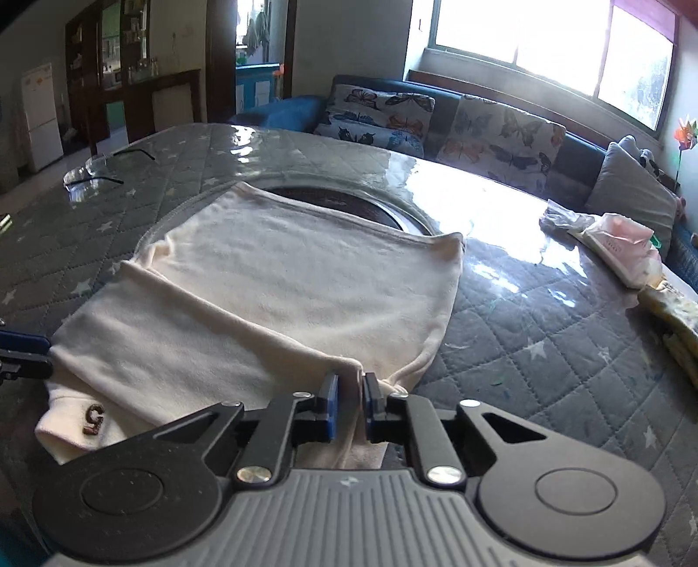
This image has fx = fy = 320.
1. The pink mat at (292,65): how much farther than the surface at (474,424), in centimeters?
Can't see any pink mat.
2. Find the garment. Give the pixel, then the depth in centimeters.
(283,283), 26.6 cm
